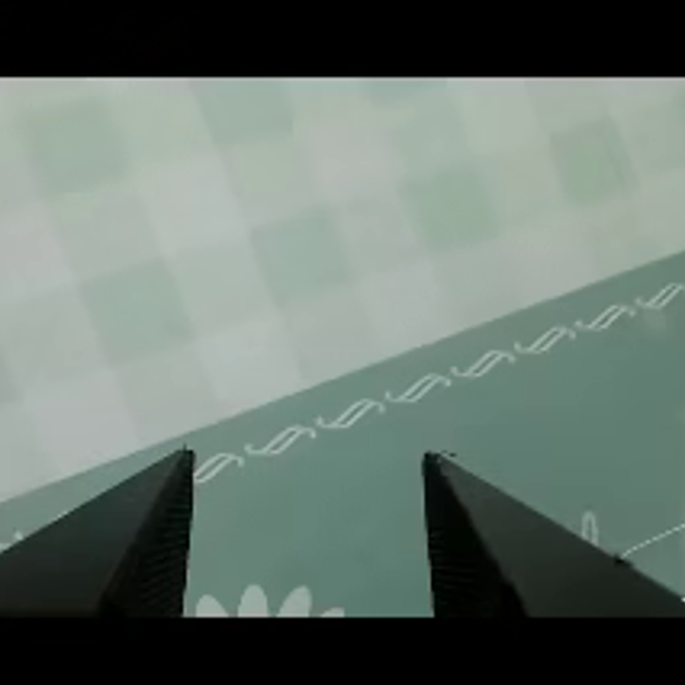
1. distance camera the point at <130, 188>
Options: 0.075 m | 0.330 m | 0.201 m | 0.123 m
0.330 m
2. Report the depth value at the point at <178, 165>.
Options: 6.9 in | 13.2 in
13.2 in
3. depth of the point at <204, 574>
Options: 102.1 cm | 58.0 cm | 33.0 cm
33.0 cm
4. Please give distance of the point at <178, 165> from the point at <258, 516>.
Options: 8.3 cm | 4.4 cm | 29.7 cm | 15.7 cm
15.7 cm
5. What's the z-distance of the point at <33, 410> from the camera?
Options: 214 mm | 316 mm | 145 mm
316 mm
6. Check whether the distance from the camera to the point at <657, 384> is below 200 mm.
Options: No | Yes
No
